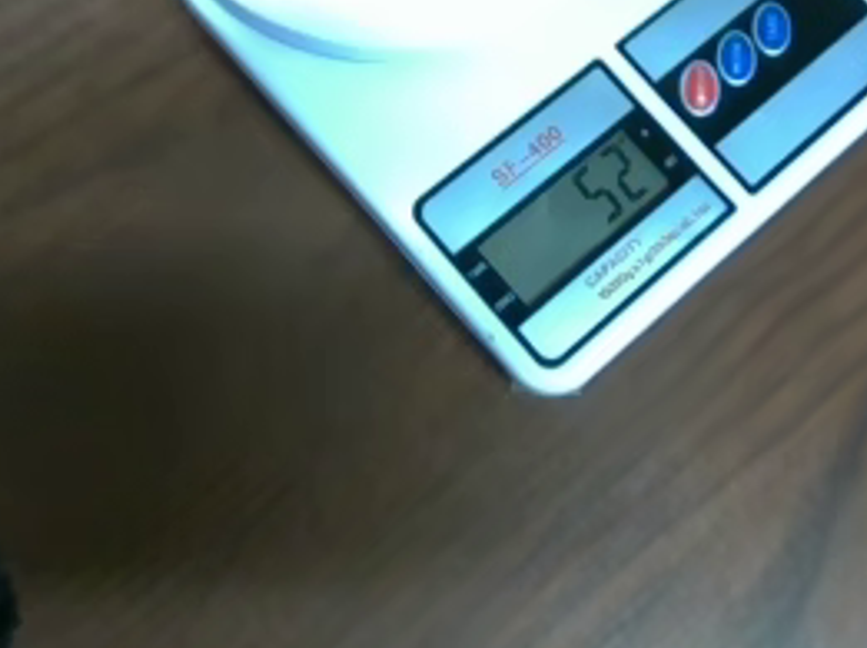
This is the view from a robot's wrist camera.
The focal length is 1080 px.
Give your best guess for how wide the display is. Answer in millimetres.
21
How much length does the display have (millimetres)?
50
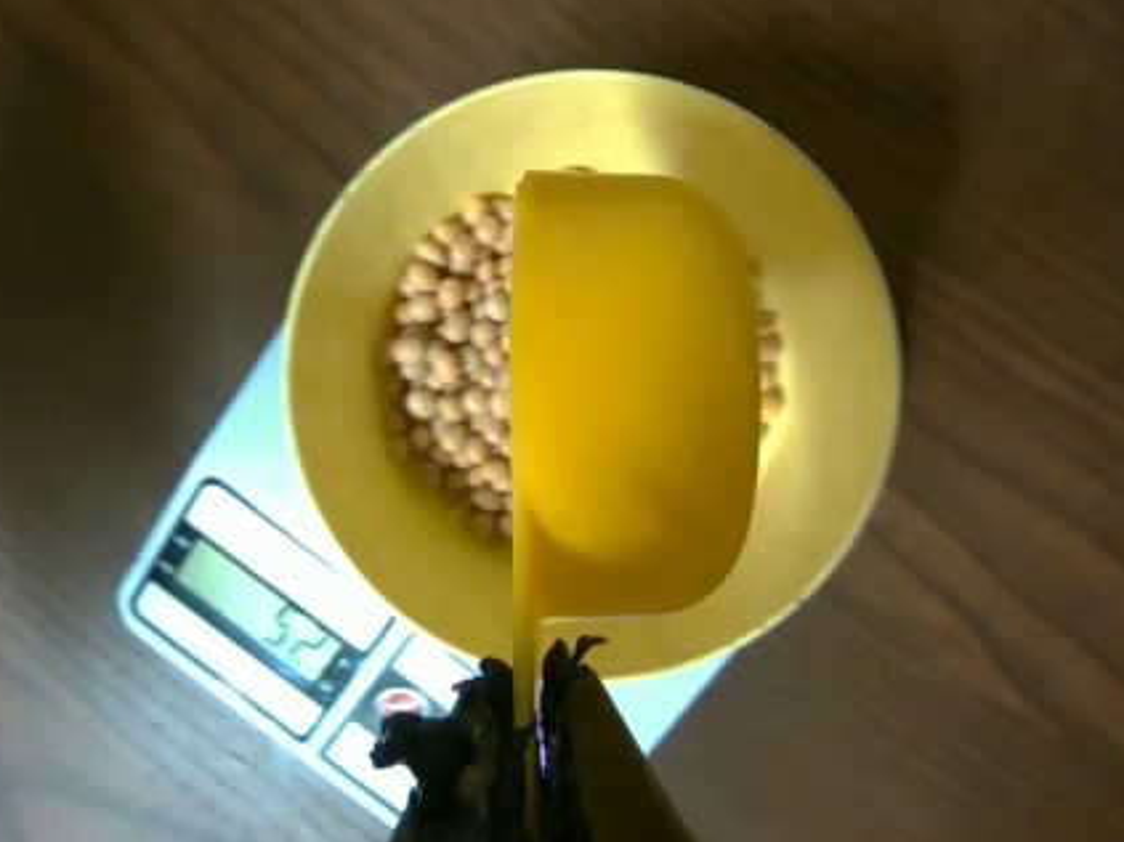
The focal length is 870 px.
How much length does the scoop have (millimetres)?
55
